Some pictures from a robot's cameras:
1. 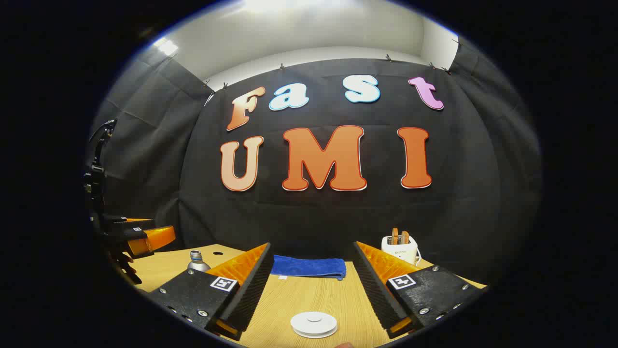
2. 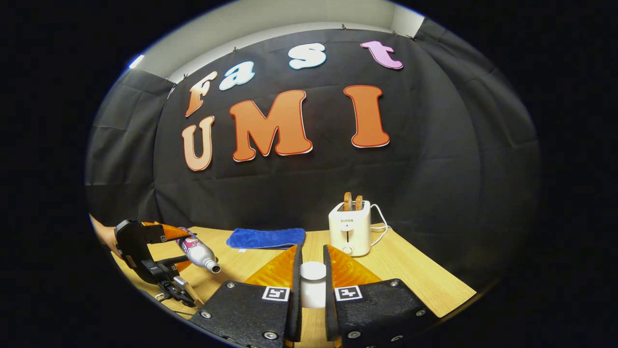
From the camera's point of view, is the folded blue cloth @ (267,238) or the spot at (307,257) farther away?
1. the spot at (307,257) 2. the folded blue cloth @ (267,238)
2. the folded blue cloth @ (267,238)
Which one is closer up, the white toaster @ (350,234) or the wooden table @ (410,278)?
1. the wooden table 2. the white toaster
1. the wooden table
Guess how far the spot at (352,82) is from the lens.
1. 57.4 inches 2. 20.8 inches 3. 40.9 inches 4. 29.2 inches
2. 20.8 inches
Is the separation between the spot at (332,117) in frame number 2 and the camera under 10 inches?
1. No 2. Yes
1. No
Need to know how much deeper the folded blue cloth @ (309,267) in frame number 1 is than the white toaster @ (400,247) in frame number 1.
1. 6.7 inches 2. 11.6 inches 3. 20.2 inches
1. 6.7 inches
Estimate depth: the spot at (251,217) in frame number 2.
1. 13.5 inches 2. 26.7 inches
2. 26.7 inches
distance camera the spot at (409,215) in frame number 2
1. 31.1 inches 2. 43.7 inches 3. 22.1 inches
3. 22.1 inches
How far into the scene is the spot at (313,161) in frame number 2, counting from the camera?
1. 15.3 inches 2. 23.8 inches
2. 23.8 inches
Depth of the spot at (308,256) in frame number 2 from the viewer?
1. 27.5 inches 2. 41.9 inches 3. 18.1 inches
3. 18.1 inches
